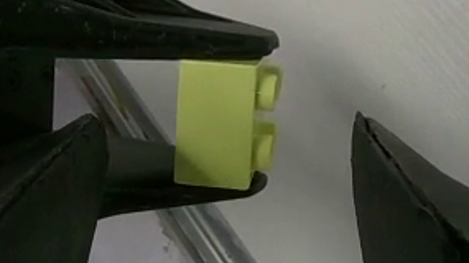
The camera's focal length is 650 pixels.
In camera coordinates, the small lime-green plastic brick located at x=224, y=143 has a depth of 16.3 centimetres.
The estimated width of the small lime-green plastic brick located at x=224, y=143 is 2.5 centimetres.
